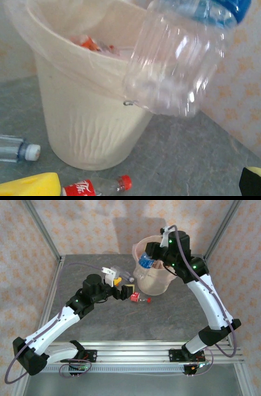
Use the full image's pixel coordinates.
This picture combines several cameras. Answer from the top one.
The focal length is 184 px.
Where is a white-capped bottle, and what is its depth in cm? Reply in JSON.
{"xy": [18, 151], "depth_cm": 35.0}
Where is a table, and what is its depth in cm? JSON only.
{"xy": [195, 164], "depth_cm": 52.5}
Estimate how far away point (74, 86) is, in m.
0.24
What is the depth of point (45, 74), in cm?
25.5
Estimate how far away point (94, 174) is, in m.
0.41
